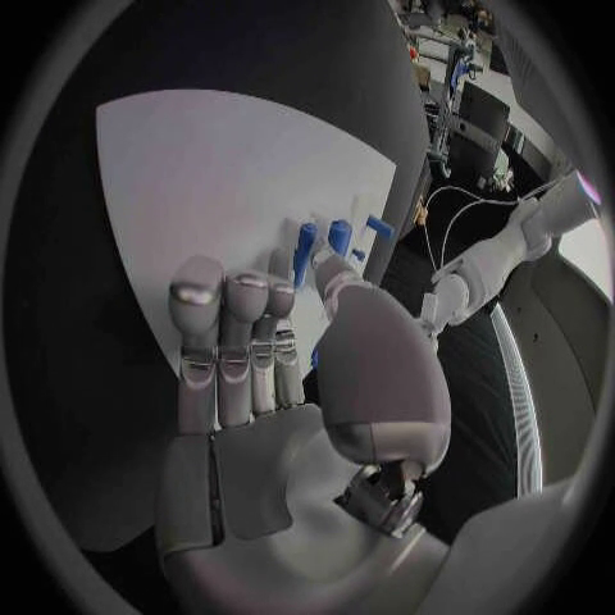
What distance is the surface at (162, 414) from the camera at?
117 millimeters

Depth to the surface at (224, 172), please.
80 millimeters

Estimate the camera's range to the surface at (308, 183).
129 millimeters

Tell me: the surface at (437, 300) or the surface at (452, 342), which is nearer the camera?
the surface at (437, 300)

